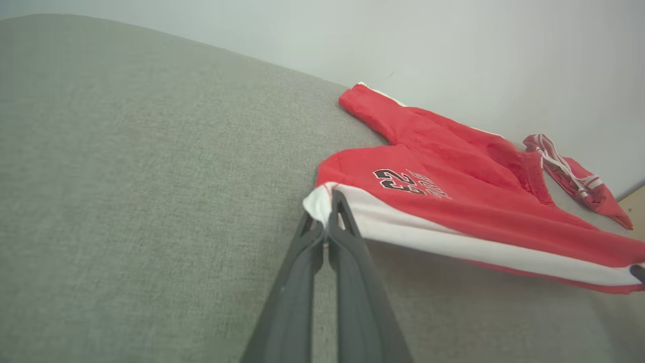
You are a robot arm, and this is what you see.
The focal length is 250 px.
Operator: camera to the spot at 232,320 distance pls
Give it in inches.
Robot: 5.3 inches
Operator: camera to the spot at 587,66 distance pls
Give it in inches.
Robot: 23.3 inches
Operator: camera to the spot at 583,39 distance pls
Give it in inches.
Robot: 21.4 inches
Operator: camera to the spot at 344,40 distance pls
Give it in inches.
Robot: 20.4 inches
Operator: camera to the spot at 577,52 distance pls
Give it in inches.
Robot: 22.3 inches
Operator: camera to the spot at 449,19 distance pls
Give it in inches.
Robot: 19.8 inches
